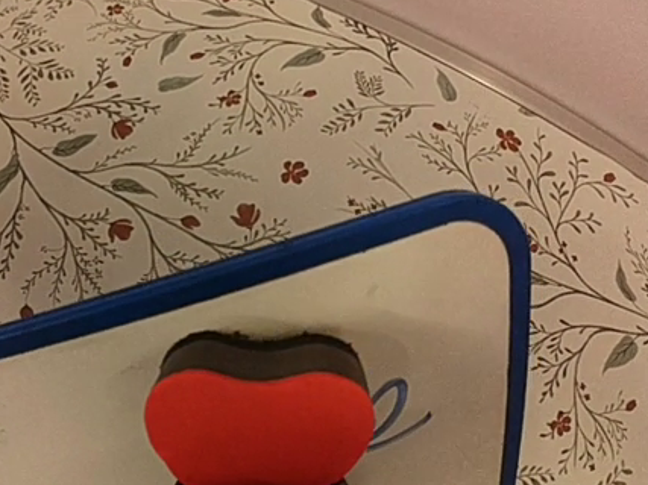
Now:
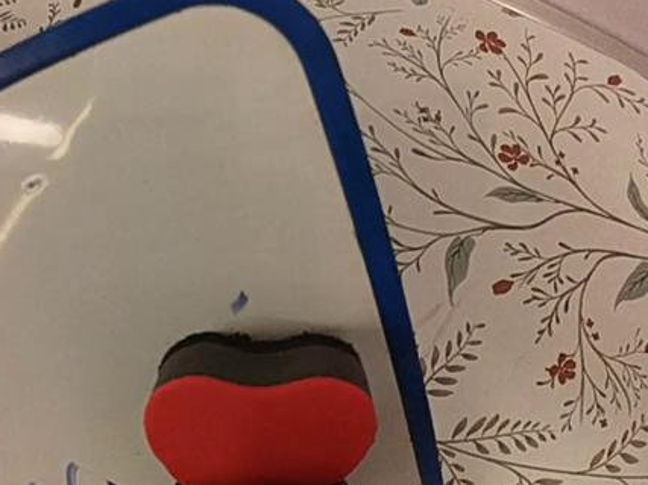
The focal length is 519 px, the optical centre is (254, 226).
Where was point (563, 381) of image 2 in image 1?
[561, 433]
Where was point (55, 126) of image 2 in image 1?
moved
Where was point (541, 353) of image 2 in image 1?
[543, 411]
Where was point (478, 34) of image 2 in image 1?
[499, 131]
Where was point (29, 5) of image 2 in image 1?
[75, 56]
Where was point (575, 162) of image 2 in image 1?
[575, 251]
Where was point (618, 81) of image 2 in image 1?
[612, 178]
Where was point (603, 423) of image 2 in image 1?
[591, 467]
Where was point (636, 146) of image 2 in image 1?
[624, 236]
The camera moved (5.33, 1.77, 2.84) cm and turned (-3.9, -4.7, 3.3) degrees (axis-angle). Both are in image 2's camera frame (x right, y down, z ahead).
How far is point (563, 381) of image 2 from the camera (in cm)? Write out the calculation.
Match in image 1: (561, 433)
Lens distortion: too large to triangulate
Depth by eye ~ 19.3 cm
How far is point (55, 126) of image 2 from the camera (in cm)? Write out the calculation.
Match in image 1: it moved, so can't triangulate
Depth by eye ~ 7.4 cm
